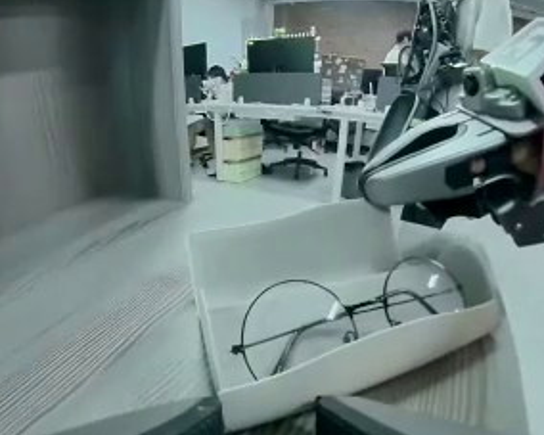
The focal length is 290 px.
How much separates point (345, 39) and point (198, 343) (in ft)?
16.631

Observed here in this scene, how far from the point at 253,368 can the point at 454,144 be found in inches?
7.60

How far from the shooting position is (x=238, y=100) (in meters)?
2.520

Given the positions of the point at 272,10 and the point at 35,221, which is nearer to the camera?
the point at 35,221

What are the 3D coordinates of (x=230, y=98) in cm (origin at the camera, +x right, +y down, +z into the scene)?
(-37.8, -112.1, 261.4)

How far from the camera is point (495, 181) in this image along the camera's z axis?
173mm

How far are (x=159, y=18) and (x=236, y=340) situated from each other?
1.053 feet

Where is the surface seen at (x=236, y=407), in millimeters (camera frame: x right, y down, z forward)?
(-14, 77, 101)

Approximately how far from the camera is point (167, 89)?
0.297 metres

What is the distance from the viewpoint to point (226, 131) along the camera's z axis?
9.297 feet

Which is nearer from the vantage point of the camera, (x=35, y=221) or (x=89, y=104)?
(x=35, y=221)

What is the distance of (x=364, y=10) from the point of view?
3888 millimetres

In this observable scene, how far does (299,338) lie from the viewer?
5.51 inches

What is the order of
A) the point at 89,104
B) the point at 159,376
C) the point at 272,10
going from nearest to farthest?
the point at 159,376 → the point at 89,104 → the point at 272,10

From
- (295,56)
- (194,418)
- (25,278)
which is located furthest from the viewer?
(295,56)

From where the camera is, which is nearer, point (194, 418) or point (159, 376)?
point (194, 418)

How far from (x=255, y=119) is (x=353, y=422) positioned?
3.133 m

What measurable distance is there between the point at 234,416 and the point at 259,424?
0.51 inches

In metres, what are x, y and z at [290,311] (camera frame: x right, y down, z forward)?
(0.010, 0.052, 0.152)

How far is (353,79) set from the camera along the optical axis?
221.7cm

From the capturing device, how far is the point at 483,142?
6.54 inches

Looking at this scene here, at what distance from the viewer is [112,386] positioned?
111 millimetres

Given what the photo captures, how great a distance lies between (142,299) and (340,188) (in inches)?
92.55
